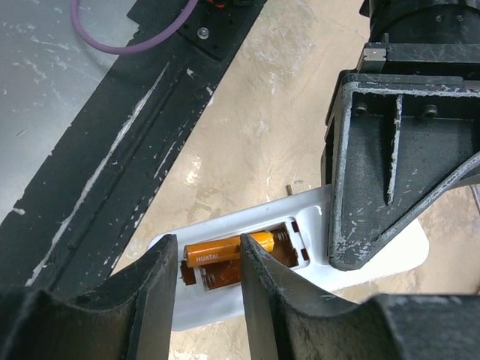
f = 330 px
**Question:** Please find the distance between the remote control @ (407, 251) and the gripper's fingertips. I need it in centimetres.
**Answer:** I'd put it at 8.9 centimeters.

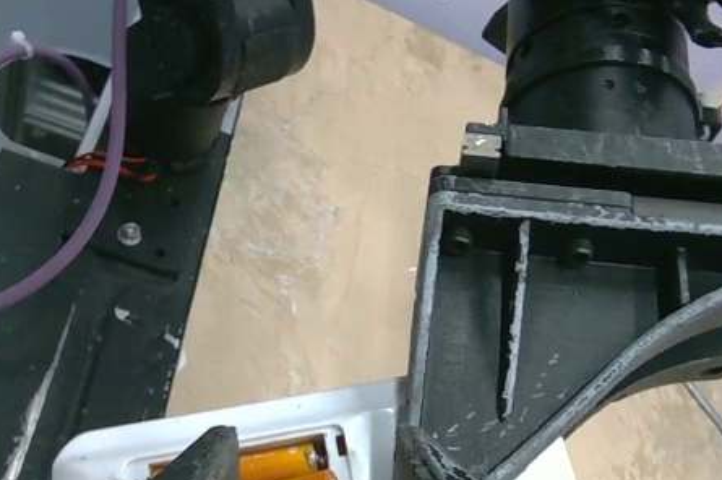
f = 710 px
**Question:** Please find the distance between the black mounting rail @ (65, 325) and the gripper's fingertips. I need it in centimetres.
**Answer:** I'd put it at 26.0 centimeters.

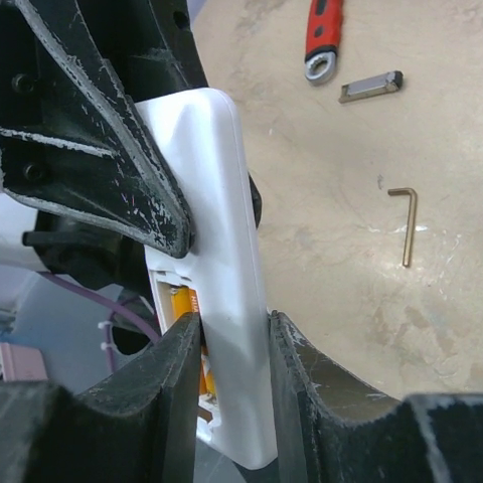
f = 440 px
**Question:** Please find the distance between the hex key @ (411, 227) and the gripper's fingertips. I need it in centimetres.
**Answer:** I'd put it at 21.3 centimeters.

